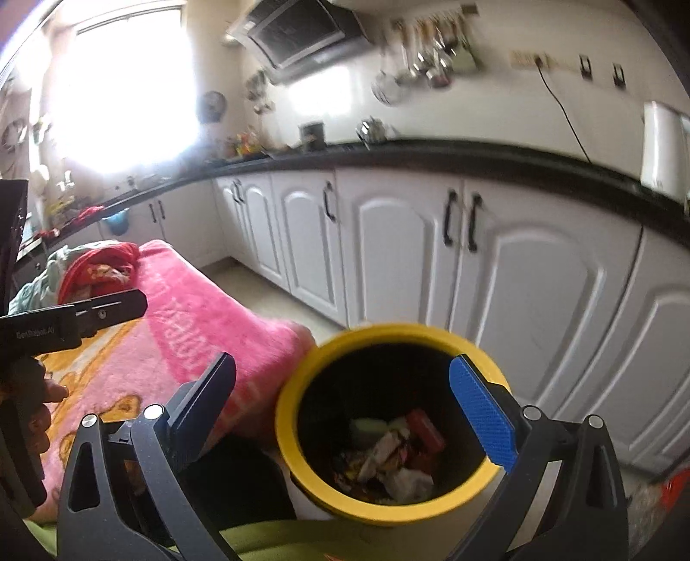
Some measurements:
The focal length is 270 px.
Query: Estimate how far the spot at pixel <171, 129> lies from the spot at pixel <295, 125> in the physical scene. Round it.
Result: About 4 feet
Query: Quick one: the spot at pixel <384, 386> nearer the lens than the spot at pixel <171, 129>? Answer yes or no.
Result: Yes
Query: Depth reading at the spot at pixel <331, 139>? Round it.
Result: About 5 feet
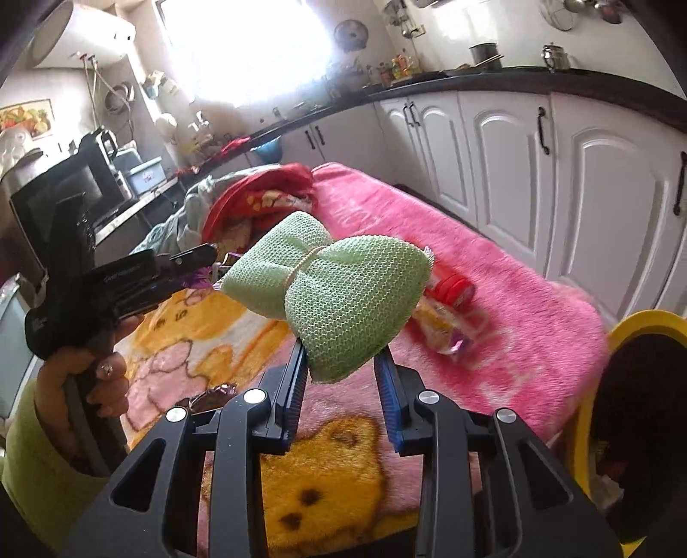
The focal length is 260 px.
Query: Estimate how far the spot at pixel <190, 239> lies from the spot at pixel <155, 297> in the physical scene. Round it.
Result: About 1 foot
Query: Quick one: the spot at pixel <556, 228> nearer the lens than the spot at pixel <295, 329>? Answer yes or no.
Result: No
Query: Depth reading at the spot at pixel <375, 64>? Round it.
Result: About 5 feet
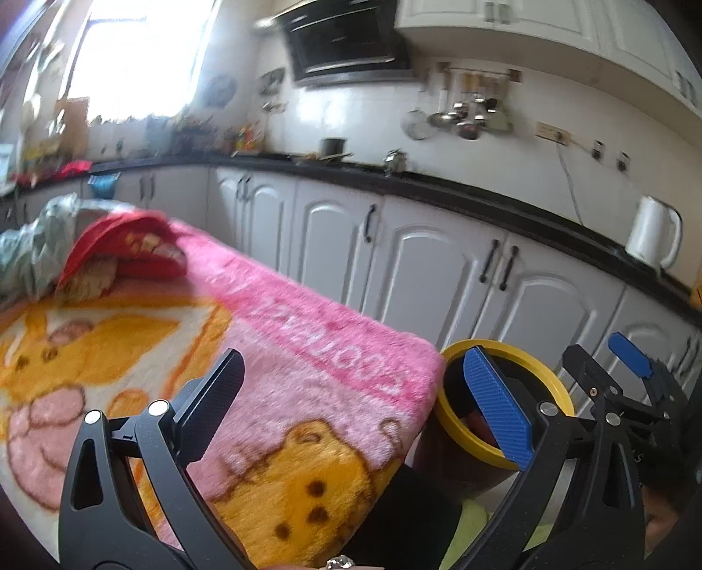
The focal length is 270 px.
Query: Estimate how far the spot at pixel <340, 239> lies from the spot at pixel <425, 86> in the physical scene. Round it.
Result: About 3 feet
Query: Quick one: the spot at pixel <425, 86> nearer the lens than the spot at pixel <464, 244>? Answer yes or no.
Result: No
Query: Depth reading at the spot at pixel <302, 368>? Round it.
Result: About 1 foot
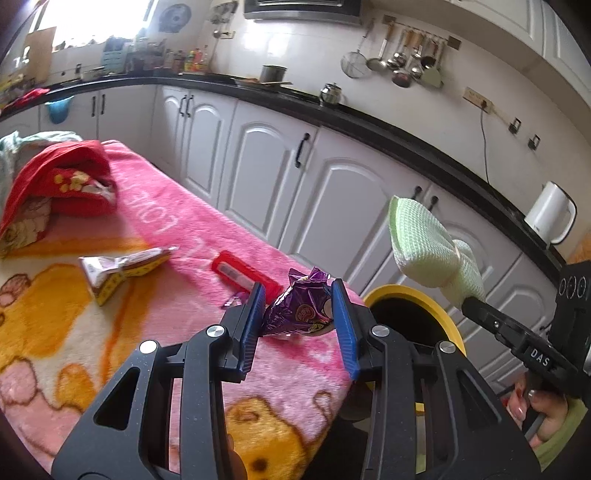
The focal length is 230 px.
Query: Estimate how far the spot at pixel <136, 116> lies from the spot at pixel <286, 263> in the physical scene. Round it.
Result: About 5 feet
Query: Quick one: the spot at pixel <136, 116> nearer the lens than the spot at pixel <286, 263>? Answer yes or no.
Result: No
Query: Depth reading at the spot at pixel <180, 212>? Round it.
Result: About 1 foot
